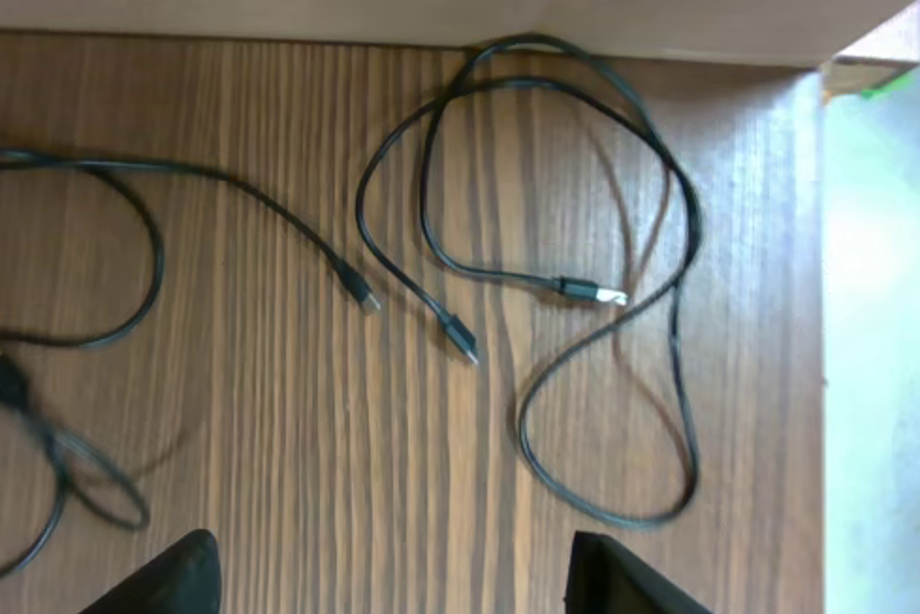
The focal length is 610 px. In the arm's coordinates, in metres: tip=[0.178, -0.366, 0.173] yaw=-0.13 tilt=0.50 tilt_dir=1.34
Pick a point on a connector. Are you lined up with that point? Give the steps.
Connector: at (584, 290)
Going straight down, the gripper lands at: (382, 443)
Offset right in the picture ≈ 0.090 m
Offset up in the picture ≈ 0.068 m
Picture right, in the arm's axes = (cos(yaw), sin(yaw)) = (cos(-0.13), sin(-0.13)) = (0.992, -0.130)
Picture up, in the arm's axes = (-sin(yaw), cos(yaw)) = (0.130, 0.992)
Move = offset right · picture right + offset up · picture up = 0.090 · (0.992, -0.130) + 0.068 · (0.130, 0.992) = (0.098, 0.056) m
Goal = tip + move = (0.178, -0.366) + (0.098, 0.056) = (0.276, -0.310) m
Distance to move = √(0.098² + 0.056²) = 0.113 m
Lined up (within 0.02 m)? 0.113 ≥ 0.02, so no
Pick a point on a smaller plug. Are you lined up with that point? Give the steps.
Smaller plug: at (354, 281)
Going straight down, the gripper lands at: (382, 443)
Offset right in the picture ≈ -0.014 m
Offset up in the picture ≈ 0.073 m
Picture right, in the arm's axes = (cos(yaw), sin(yaw)) = (cos(-0.13), sin(-0.13)) = (0.992, -0.130)
Picture up, in the arm's axes = (-sin(yaw), cos(yaw)) = (0.130, 0.992)
Move = offset right · picture right + offset up · picture up = -0.014 · (0.992, -0.130) + 0.073 · (0.130, 0.992) = (-0.004, 0.074) m
Goal = tip + move = (0.178, -0.366) + (-0.004, 0.074) = (0.174, -0.292) m
Distance to move = √((-0.004)² + 0.074²) = 0.074 m
Lined up (within 0.02 m)? 0.074 ≥ 0.02, so no
